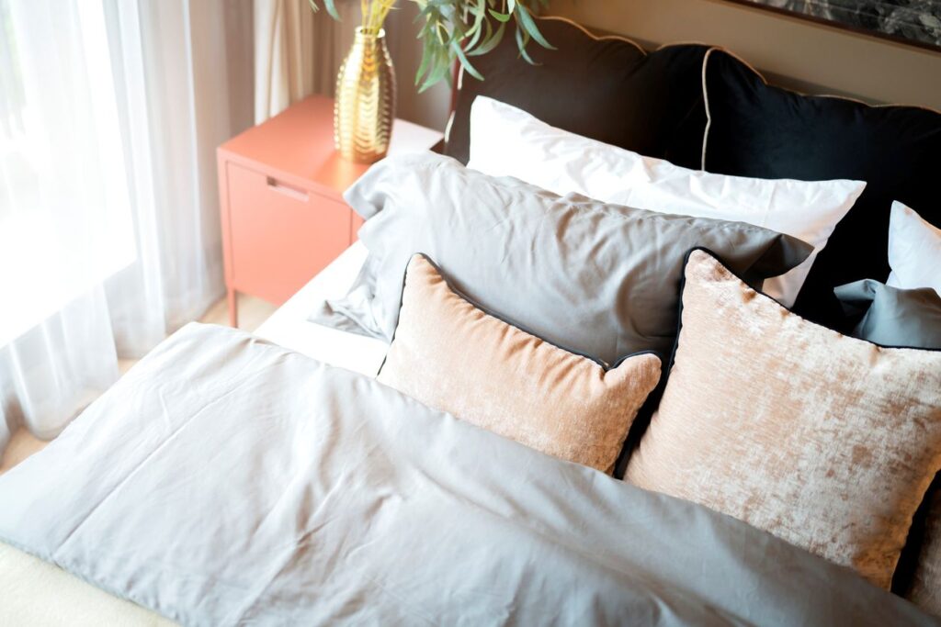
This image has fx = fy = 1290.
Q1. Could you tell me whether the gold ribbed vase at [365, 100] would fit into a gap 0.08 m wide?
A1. no

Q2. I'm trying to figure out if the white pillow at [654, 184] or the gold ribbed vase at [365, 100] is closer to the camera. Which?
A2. white pillow

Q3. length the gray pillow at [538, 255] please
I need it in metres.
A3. 0.70

